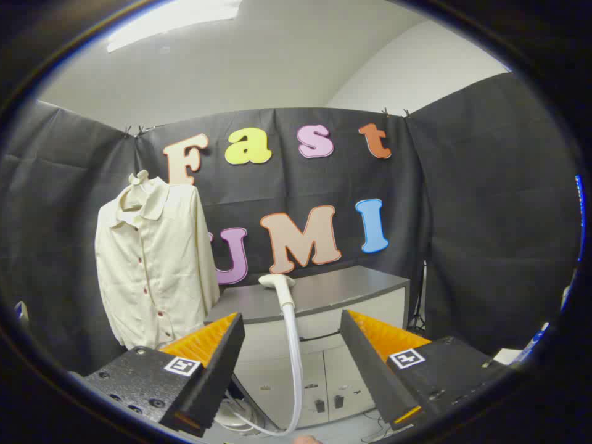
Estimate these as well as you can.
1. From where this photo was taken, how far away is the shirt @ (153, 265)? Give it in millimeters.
420 mm
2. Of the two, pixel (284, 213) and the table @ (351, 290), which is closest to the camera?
the table @ (351, 290)
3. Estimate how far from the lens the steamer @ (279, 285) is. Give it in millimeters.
514 mm
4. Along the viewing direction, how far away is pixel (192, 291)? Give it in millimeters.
427 mm
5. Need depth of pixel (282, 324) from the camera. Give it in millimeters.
378 mm
